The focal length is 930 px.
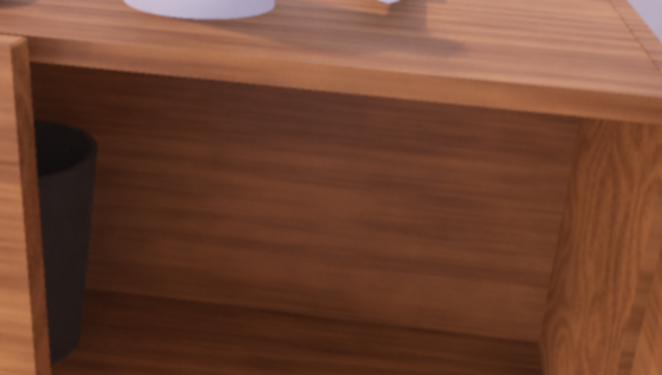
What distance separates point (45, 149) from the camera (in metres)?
0.515

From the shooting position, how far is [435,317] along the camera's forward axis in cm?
55.2

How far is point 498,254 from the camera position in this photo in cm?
53.1

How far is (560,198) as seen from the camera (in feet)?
1.685

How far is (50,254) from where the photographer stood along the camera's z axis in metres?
0.465
